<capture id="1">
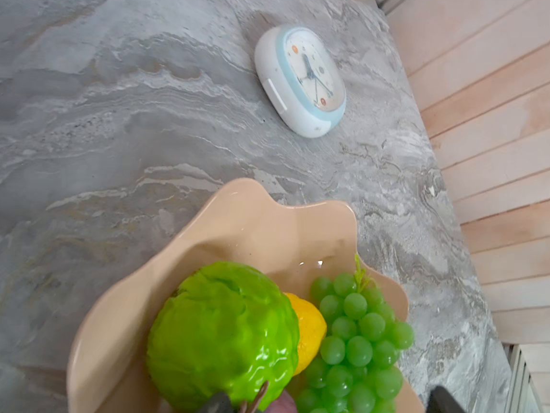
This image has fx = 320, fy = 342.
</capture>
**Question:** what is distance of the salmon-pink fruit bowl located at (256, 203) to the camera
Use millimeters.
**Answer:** 213

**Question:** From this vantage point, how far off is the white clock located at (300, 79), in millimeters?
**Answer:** 308

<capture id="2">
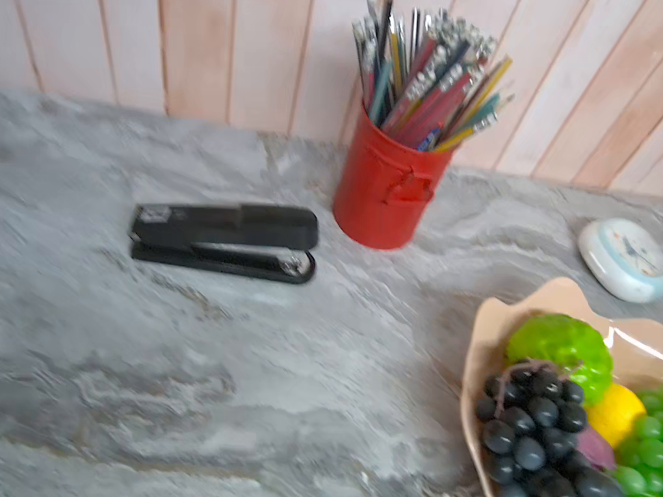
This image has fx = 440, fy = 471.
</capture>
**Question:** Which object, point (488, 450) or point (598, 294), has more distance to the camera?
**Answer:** point (598, 294)

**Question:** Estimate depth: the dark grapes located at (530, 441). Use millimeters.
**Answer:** 250

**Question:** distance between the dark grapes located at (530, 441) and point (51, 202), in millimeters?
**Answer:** 406

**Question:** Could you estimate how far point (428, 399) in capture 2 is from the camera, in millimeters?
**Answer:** 348

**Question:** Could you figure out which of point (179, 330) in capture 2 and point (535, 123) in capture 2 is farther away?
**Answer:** point (535, 123) in capture 2

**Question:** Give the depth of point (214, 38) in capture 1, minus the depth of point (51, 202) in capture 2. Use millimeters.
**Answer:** -80

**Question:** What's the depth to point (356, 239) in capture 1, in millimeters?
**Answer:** 262

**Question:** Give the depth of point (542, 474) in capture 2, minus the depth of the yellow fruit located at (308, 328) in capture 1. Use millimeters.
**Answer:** 33

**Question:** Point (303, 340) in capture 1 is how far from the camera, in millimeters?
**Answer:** 211

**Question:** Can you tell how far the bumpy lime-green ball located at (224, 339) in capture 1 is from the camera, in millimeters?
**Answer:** 154

